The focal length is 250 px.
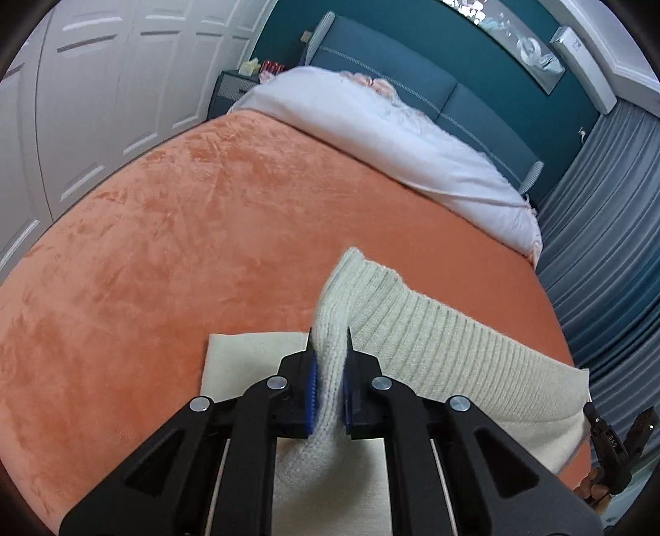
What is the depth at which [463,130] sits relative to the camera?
4.380 ft

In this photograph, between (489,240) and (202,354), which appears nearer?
(202,354)

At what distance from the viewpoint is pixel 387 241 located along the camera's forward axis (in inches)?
20.23

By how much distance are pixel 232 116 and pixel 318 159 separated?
0.948 feet

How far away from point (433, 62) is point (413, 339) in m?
1.77

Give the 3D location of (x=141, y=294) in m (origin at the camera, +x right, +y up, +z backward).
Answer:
(-0.198, -0.027, -0.214)

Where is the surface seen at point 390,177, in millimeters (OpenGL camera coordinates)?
(211, 310, -815)

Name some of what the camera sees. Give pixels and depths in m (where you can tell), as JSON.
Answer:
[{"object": "blue headboard", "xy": [413, 70], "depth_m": 1.152}, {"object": "orange bedspread", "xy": [185, 231], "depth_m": 0.293}, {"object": "cream ribbed knit garment", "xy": [433, 330]}, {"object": "white duvet", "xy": [392, 136], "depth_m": 0.750}]

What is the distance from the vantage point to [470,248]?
0.75m

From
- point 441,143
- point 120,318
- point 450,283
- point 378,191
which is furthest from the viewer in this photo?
point 441,143

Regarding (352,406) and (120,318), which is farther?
(120,318)

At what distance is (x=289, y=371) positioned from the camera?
0.09 meters

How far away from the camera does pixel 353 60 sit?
1117 millimetres

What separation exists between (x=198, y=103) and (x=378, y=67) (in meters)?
1.11

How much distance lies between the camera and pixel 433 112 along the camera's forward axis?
1.30 meters

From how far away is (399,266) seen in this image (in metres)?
0.47

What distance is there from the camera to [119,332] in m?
0.18

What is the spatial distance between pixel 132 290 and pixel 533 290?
54.51 inches
